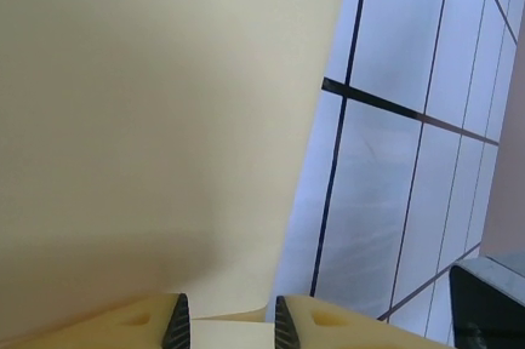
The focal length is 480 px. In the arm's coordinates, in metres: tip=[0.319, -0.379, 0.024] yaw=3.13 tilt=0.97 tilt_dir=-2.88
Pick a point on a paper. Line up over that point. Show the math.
Paper: pixel (112, 95)
Spot straight below the gripper: (176, 292)
Error right in the picture ≈ -0.014 m
Error up in the picture ≈ 0.044 m
Picture right, in the arm's axes = (cos(yaw), sin(yaw)) = (cos(3.13), sin(3.13)) = (-1.000, 0.012)
Picture up, in the arm's axes = (-sin(yaw), cos(yaw)) = (-0.012, -1.000)
Move = error right * picture right + error up * picture up = -0.014 * (-1.000, 0.012) + 0.044 * (-0.012, -1.000) = (0.013, -0.044) m
Goal = tip + move = (0.319, -0.379) + (0.013, -0.044) = (0.332, -0.423) m
Length of the move = sqrt(0.013^2 + (-0.044)^2) = 0.046 m
Lined up before the move (within 0.02 m)? 0.046 >= 0.02, so no
